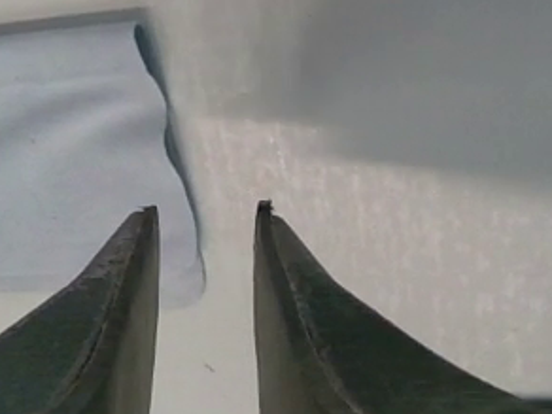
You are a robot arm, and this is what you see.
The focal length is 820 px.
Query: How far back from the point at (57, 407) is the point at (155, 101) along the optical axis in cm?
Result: The difference in camera distance, the point at (155, 101) minus the point at (57, 407), is 10.4 cm.
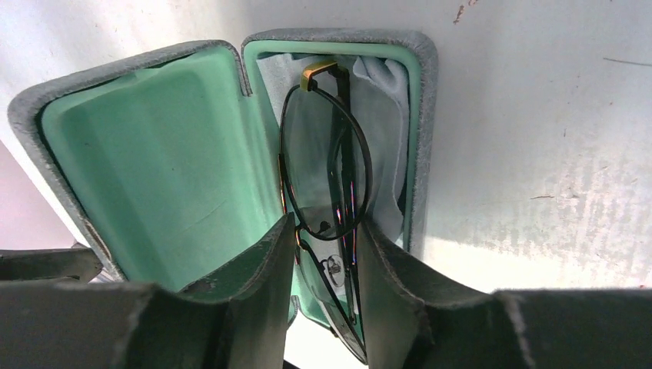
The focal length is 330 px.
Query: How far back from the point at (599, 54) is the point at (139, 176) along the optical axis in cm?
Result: The difference in camera distance, the point at (139, 176) minus the point at (599, 54), is 3.2 cm.
